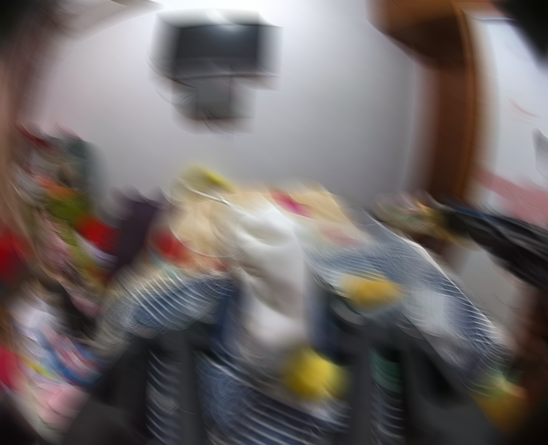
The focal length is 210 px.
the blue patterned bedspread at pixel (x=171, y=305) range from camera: 0.26 m
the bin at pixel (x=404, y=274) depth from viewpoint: 0.26 m
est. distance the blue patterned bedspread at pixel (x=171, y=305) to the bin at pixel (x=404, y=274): 0.34 m
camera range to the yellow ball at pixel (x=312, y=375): 0.15 m
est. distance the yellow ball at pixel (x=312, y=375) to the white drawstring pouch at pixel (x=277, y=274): 0.13 m
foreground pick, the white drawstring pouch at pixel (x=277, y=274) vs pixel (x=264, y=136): the white drawstring pouch at pixel (x=277, y=274)
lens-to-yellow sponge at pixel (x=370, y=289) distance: 0.24 m
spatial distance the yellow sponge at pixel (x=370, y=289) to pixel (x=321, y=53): 1.74 m
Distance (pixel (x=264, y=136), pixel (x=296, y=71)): 0.58 m
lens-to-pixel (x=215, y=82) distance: 1.11 m
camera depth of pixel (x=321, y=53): 1.24 m
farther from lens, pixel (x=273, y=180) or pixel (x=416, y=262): pixel (x=273, y=180)
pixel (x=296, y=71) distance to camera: 1.27 m
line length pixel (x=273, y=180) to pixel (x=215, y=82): 0.85 m
